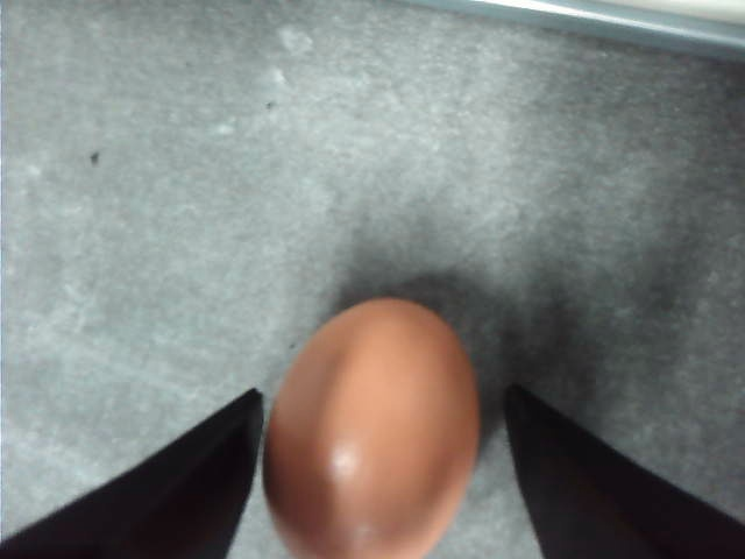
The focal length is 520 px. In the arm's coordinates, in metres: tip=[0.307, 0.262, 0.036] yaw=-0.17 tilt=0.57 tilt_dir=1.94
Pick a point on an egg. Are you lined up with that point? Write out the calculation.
Egg: at (370, 445)
Going straight down, the gripper lands at: (385, 404)
Error right in the image ≈ 0.006 m, after correcting for the viewing angle (in raw pixels, the point is left of the landing spot)
Error up in the image ≈ -0.003 m
Image right, in the arm's axes = (cos(yaw), sin(yaw)) = (cos(-0.17), sin(-0.17)) = (0.986, -0.169)
Image up, in the arm's axes = (-sin(yaw), cos(yaw)) = (0.169, 0.986)
Move = error right × image right + error up × image up = 0.006 × (0.986, -0.169) + (-0.003) × (0.169, 0.986) = (0.005, -0.004) m
Target = tip + move = (0.307, 0.262) + (0.005, -0.004) = (0.312, 0.258) m
Length of the move = √(0.005² + (-0.004)²) = 0.006 m
Lined up (within 0.02 m)? 0.006 < 0.02, so yes
